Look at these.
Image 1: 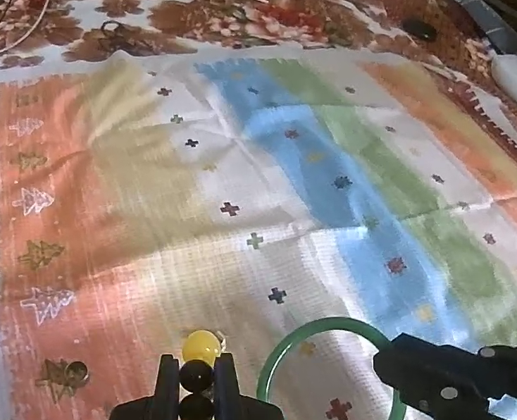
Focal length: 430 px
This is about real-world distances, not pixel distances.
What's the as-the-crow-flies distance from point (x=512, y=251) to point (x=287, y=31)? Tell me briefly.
Between point (x=512, y=251) and point (x=287, y=31), the distance is 60.5 centimetres.
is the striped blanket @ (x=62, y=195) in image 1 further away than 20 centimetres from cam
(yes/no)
yes
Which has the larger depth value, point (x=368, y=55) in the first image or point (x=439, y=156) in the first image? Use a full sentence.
When point (x=368, y=55) in the first image and point (x=439, y=156) in the first image are compared by camera distance, the farther is point (x=368, y=55) in the first image.
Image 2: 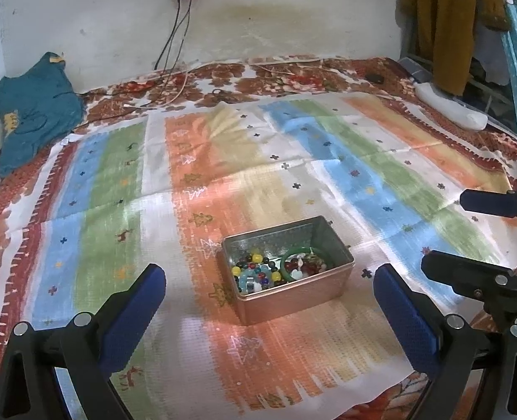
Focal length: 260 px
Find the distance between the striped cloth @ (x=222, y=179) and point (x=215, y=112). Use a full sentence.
The striped cloth @ (x=222, y=179) and point (x=215, y=112) sit about 37.3 centimetres from each other.
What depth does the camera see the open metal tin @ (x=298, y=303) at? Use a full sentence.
As far as I can tell, the open metal tin @ (x=298, y=303) is 29.2 centimetres from the camera.
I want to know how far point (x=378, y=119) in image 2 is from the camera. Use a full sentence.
Point (x=378, y=119) in image 2 appears at a camera distance of 77.3 centimetres.
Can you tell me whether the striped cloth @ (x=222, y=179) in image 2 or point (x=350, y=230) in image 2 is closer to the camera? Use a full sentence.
Depth-wise, of the striped cloth @ (x=222, y=179) in image 2 and point (x=350, y=230) in image 2, the nearer is point (x=350, y=230) in image 2.
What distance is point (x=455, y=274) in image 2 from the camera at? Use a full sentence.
Point (x=455, y=274) in image 2 has a depth from the camera of 9.7 centimetres.
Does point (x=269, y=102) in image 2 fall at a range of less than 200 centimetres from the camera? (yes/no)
yes
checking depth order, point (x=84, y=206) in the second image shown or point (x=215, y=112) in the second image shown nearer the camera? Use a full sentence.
In the comparison between point (x=84, y=206) in the second image shown and point (x=215, y=112) in the second image shown, the closer to the camera is point (x=84, y=206) in the second image shown.
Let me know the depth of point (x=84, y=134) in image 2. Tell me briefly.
The depth at point (x=84, y=134) in image 2 is 68.7 centimetres.
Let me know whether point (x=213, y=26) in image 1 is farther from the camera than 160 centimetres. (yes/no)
no
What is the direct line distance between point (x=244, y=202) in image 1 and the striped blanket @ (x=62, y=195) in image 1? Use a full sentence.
The striped blanket @ (x=62, y=195) in image 1 lies at a distance from point (x=244, y=202) in image 1 of about 19.0 centimetres.
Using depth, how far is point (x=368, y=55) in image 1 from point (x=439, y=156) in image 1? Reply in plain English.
Straight-line distance, point (x=368, y=55) in image 1 to point (x=439, y=156) in image 1: 34.0 centimetres.
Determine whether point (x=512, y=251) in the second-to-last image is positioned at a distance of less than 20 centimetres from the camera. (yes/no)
no
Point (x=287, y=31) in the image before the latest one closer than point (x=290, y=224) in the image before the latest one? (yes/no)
no
